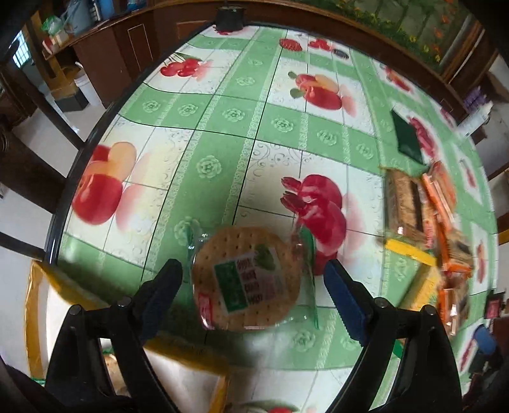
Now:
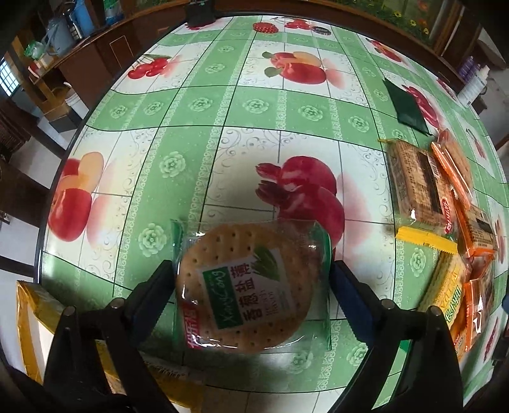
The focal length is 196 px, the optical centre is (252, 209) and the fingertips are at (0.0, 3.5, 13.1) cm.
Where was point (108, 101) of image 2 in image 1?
[140, 94]
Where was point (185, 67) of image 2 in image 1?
[217, 74]
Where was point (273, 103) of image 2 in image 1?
[297, 124]
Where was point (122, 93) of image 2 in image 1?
[155, 89]
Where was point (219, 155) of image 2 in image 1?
[251, 165]
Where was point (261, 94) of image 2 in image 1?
[287, 114]
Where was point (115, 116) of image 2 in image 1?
[148, 110]
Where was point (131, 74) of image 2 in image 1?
[163, 70]
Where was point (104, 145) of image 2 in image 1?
[137, 137]
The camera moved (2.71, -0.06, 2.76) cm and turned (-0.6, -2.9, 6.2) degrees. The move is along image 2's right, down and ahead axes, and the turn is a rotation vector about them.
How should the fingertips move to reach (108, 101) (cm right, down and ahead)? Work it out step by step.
Match in image 1: (140, 94)
Lens distortion: too large to triangulate
Depth ~ 15.3 cm
Right of the camera ~ -16.6 cm
Down from the camera ~ -12.5 cm
From the fingertips = (right, down, depth) - fingertips = (-16.6, -12.5, 15.3) - (0.0, 3.5, 13.1) = (-16.6, -16.0, 2.2) cm
If I closed now, would that point be between the fingertips? no
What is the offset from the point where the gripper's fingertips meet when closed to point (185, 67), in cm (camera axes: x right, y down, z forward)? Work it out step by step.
Match in image 1: (217, 74)
Lens distortion: too large to triangulate
Depth ~ 17.9 cm
Right of the camera ~ -7.9 cm
Down from the camera ~ -17.0 cm
From the fingertips = (right, down, depth) - fingertips = (-7.9, -17.0, 17.9) - (0.0, 3.5, 13.1) = (-7.9, -20.5, 4.8) cm
If I closed now, would that point be between the fingertips? no
